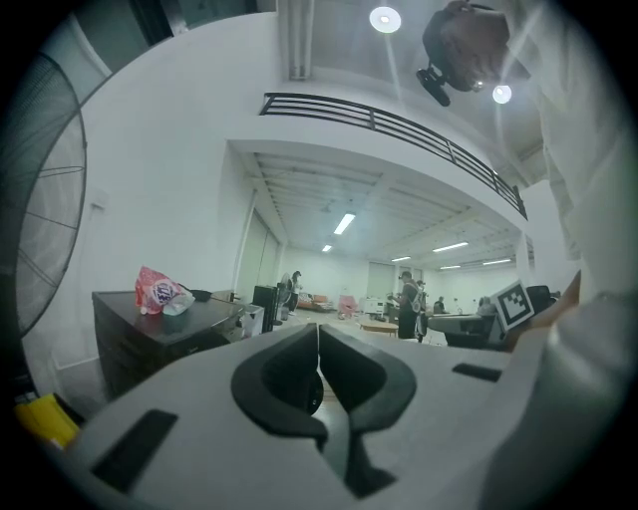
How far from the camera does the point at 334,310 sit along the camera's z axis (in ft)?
18.777

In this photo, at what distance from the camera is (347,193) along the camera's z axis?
2.640m

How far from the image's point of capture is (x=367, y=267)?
5984 mm

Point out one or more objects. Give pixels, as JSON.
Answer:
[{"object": "machine", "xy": [160, 335]}]

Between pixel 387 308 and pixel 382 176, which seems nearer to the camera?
pixel 382 176

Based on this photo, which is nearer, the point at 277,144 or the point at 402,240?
the point at 277,144

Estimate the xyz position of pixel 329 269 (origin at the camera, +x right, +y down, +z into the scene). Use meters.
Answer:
(0.479, 0.727, 5.898)

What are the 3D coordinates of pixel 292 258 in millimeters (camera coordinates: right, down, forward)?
(-979, 294, 5899)

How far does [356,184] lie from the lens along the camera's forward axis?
2.333 m

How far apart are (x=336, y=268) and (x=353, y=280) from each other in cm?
84.3

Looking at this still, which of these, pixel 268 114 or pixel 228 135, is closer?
pixel 228 135

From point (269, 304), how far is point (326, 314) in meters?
3.430

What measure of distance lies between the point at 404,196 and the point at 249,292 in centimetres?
393.9

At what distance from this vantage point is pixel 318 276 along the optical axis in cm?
583.7

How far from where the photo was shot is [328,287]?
580.0cm

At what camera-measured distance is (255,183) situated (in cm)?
236.3

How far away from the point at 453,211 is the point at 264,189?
12.524 feet

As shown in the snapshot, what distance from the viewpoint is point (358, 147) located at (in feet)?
4.637
